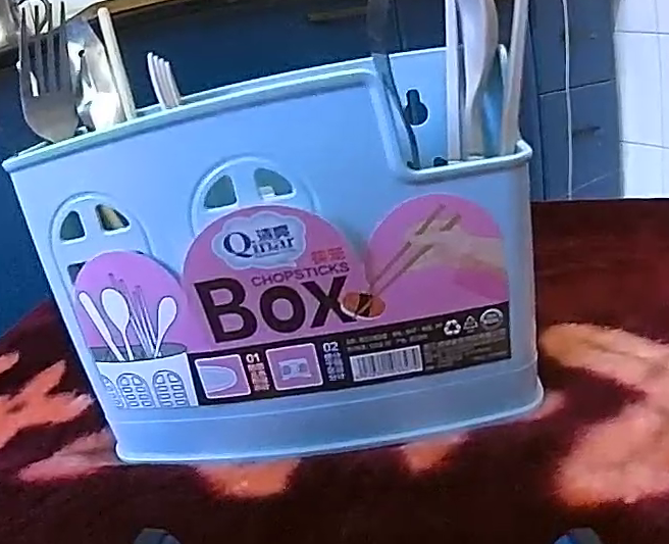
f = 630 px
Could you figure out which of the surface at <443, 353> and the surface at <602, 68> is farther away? the surface at <602, 68>
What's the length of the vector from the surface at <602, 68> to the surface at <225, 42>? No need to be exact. 100 cm
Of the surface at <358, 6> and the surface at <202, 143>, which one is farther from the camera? the surface at <358, 6>
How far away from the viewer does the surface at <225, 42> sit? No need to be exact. 76 cm
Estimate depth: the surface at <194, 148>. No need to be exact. 20 cm
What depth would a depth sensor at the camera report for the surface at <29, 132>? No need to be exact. 63 cm
